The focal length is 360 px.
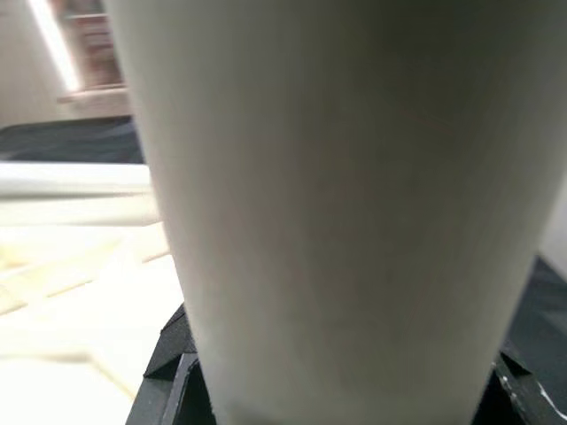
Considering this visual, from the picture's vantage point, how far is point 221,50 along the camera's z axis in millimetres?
39

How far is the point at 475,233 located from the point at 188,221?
3.9cm

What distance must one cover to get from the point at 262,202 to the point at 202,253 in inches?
0.55

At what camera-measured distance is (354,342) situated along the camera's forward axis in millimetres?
53

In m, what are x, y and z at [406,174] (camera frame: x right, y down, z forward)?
(0.014, -0.004, 0.042)

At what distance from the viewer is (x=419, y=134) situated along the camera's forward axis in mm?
40

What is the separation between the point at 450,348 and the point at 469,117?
36mm

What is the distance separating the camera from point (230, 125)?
0.04 m

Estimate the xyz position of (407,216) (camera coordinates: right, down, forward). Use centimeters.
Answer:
(1.5, 0.1, 4.4)

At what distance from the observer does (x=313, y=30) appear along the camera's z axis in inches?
1.45

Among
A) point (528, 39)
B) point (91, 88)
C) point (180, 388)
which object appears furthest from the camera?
point (91, 88)

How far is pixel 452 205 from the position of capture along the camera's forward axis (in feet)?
0.14

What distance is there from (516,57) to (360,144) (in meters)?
0.02

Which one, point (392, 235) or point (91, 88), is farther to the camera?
point (91, 88)

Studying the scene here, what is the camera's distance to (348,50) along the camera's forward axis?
0.122ft

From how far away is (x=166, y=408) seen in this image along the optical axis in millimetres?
59

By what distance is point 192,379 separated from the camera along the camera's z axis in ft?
0.21

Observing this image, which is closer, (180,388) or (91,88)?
(180,388)

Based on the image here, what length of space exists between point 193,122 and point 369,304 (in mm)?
34

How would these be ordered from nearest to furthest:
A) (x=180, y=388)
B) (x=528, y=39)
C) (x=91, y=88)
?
(x=528, y=39) < (x=180, y=388) < (x=91, y=88)

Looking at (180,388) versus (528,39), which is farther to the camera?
(180,388)

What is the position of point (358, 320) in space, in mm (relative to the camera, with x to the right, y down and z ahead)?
(10, 16, 51)
